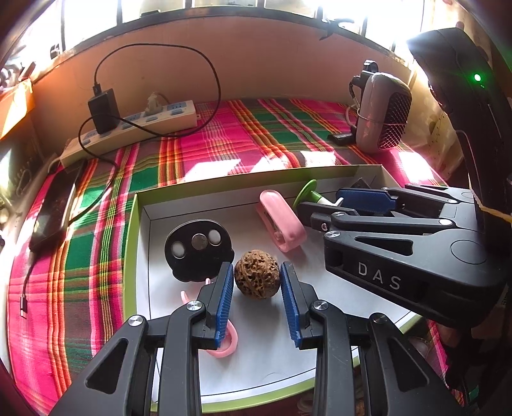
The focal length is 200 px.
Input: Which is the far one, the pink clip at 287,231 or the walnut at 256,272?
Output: the pink clip
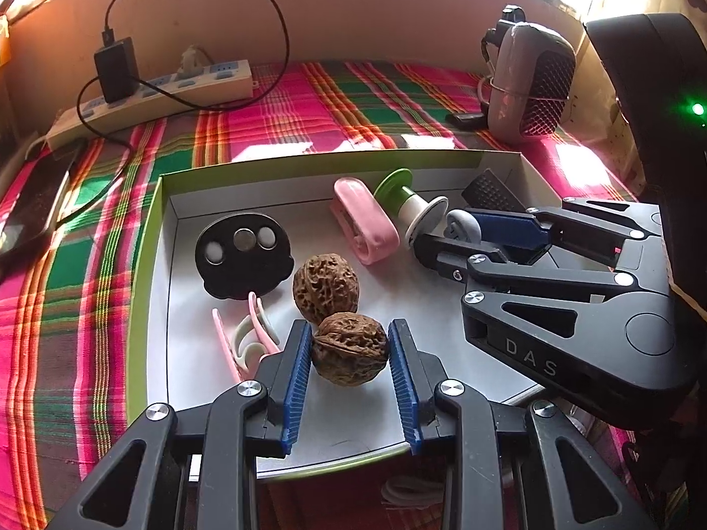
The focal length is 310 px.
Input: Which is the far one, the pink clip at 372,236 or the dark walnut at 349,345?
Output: the pink clip
